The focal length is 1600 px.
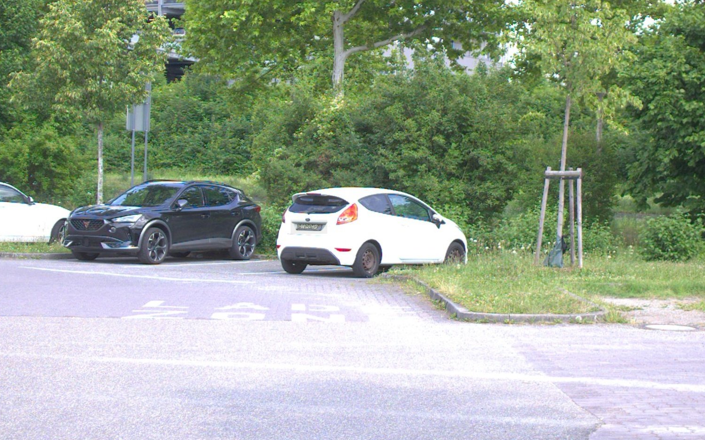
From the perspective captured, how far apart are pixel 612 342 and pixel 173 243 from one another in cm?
1516

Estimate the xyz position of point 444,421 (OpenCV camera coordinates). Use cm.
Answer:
(56, 121, 971)

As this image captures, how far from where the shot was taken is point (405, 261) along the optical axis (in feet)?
86.5

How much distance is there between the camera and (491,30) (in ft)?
150

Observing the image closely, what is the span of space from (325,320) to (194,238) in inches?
516

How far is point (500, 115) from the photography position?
34693 millimetres

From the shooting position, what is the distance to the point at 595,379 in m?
11.8

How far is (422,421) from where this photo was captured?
9.76 meters

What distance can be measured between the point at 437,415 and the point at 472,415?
0.23 m

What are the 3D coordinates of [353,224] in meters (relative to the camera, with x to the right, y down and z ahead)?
(0.01, 0.07, 25.52)

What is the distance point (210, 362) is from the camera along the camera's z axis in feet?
41.5

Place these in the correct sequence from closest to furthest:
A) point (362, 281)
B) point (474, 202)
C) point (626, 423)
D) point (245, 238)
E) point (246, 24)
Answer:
1. point (626, 423)
2. point (362, 281)
3. point (245, 238)
4. point (474, 202)
5. point (246, 24)

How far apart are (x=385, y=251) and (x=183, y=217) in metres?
4.77

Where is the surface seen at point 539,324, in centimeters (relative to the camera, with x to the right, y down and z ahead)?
(189, 105, 1629)

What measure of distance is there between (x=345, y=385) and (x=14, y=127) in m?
32.9

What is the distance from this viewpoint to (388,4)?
144ft

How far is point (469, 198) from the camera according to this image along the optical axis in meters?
35.0

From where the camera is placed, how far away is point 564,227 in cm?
2829

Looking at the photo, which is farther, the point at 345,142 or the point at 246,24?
the point at 246,24

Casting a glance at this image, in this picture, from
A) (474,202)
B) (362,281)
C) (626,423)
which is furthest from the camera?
(474,202)

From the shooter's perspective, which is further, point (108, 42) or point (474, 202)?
point (474, 202)

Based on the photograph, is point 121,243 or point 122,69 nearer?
point 121,243

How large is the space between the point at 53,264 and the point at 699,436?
63.1 feet
